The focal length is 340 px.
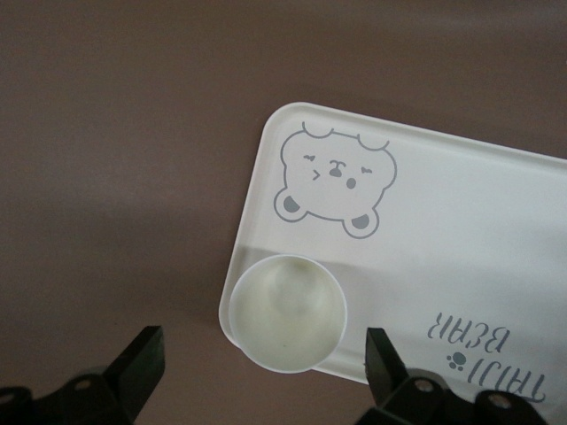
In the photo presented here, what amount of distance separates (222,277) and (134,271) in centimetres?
8.4

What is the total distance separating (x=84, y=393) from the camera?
102mm

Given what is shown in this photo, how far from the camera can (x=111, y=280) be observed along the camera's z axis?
319 millimetres

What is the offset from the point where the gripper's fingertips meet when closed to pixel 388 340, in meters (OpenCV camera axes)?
(0.050, -0.013, -0.030)

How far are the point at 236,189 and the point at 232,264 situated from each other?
0.220ft

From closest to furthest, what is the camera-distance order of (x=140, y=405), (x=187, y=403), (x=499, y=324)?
(x=140, y=405) → (x=499, y=324) → (x=187, y=403)

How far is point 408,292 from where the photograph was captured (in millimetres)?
295

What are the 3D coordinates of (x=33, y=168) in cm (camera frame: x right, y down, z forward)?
(-24.5, -4.6, 33.0)

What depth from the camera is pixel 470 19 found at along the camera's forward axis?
30.3cm

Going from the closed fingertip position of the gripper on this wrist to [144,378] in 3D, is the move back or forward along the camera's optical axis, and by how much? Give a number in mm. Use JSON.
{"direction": "back", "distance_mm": 32}

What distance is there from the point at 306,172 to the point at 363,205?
59 millimetres

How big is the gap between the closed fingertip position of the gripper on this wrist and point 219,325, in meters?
0.157

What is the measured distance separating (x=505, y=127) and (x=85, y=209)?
389 millimetres

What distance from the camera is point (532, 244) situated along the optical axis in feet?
0.948

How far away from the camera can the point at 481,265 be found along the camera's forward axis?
29.2cm

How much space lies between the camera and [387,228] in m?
0.299

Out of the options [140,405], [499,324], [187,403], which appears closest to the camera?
[140,405]

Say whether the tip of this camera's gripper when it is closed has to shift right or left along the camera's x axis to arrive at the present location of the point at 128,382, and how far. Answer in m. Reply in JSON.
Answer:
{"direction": "left", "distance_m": 0.045}

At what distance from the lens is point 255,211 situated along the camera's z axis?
307mm

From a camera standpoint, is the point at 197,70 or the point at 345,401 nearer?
the point at 345,401

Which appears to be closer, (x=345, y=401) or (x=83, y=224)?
(x=345, y=401)

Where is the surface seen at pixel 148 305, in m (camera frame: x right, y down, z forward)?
(-0.127, 0.082, 0.315)

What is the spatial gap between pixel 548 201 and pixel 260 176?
24.8 cm

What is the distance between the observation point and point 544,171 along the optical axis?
0.954 feet

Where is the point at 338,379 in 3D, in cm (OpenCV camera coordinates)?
(4.6, 14.3, 29.9)

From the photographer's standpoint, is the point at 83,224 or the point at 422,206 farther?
the point at 83,224

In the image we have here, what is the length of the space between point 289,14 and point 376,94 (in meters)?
0.110
